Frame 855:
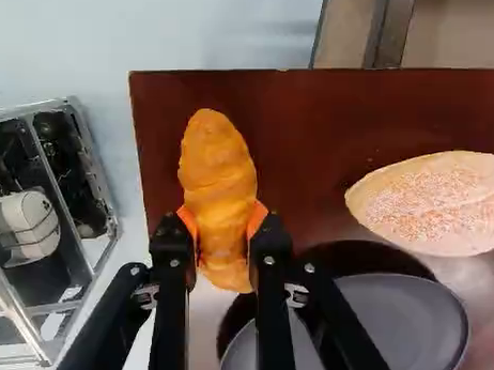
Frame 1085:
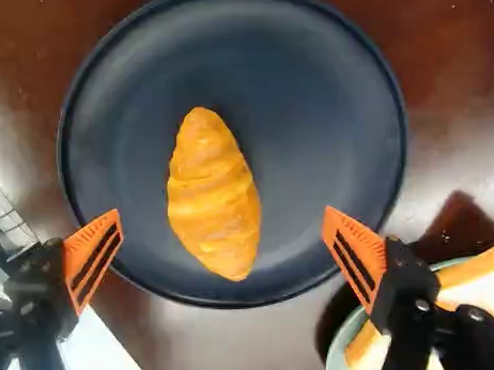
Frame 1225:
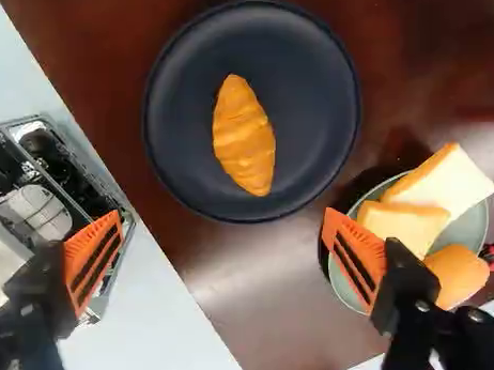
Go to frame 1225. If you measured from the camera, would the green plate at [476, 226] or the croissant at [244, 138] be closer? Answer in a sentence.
Looking at the green plate at [476, 226] and the croissant at [244, 138], the camera sits closer to the croissant.
